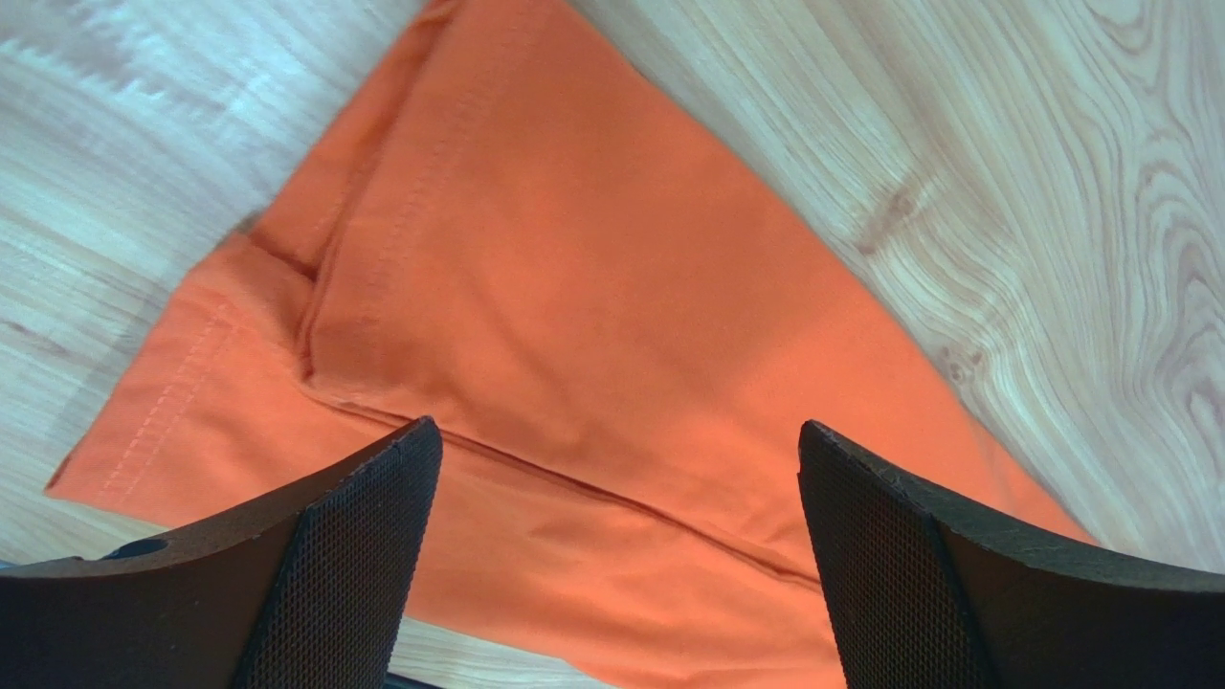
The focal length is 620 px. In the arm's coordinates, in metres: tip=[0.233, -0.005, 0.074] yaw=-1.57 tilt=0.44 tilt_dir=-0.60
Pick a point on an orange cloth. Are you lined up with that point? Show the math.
Orange cloth: pixel (524, 271)
Going straight down, the gripper lands at: (566, 308)
Error right in the picture ≈ -0.012 m
Error up in the picture ≈ 0.015 m
Picture right, in the arm's axes = (cos(yaw), sin(yaw)) = (cos(-1.57), sin(-1.57)) = (0.001, -1.000)
Picture up, in the arm's axes = (-sin(yaw), cos(yaw)) = (1.000, 0.001)
Move = error right × picture right + error up × picture up = -0.012 × (0.001, -1.000) + 0.015 × (1.000, 0.001) = (0.015, 0.012) m
Goal = tip + move = (0.233, -0.005) + (0.015, 0.012) = (0.248, 0.007) m
Distance to move = √(0.015² + 0.012²) = 0.019 m
Lined up (within 0.02 m)? 0.019 < 0.02, so yes
